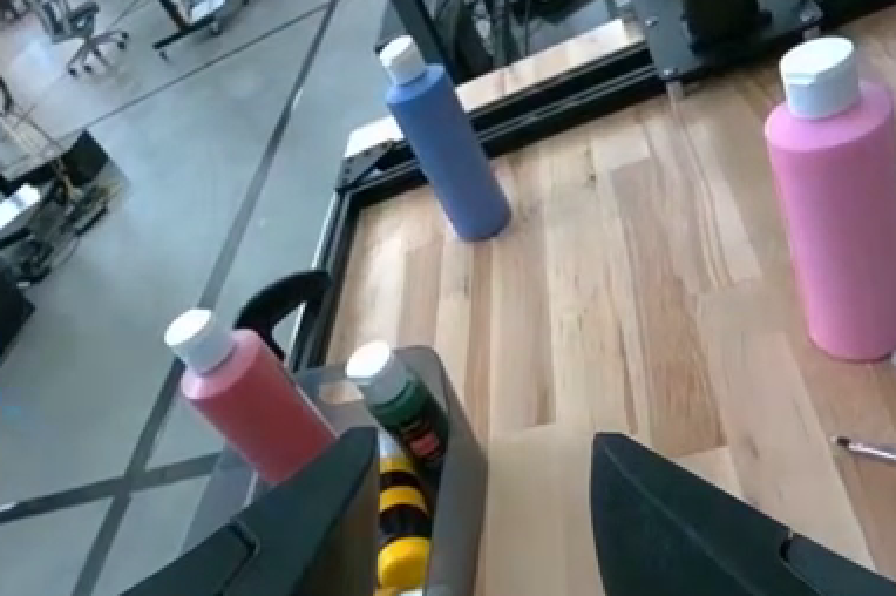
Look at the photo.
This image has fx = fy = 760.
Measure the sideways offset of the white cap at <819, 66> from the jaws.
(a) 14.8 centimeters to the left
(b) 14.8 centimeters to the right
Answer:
b
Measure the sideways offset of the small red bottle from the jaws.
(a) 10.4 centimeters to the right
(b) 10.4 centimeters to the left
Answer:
b
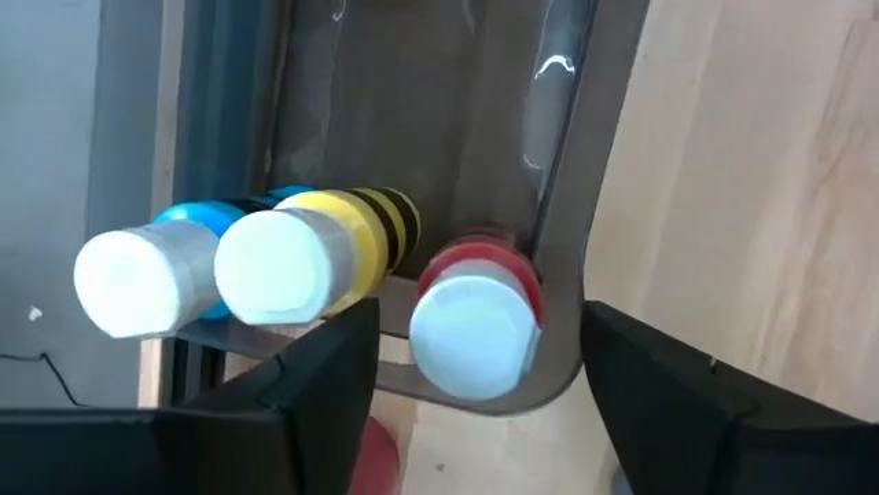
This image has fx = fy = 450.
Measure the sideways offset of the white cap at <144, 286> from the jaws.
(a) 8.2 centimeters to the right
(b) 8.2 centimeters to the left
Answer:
b
